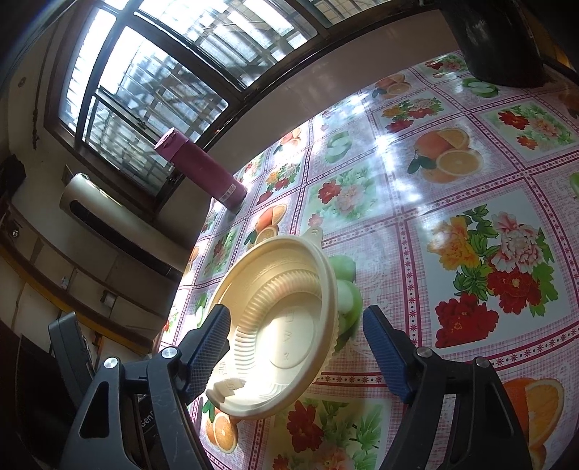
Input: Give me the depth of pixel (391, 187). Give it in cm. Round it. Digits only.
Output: 19
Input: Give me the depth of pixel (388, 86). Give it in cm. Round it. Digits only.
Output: 30
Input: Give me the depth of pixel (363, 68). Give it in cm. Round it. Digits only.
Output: 71
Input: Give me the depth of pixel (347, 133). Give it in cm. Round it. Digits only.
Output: 30
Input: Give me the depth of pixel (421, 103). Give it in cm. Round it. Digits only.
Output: 22
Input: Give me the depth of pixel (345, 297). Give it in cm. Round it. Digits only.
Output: 16
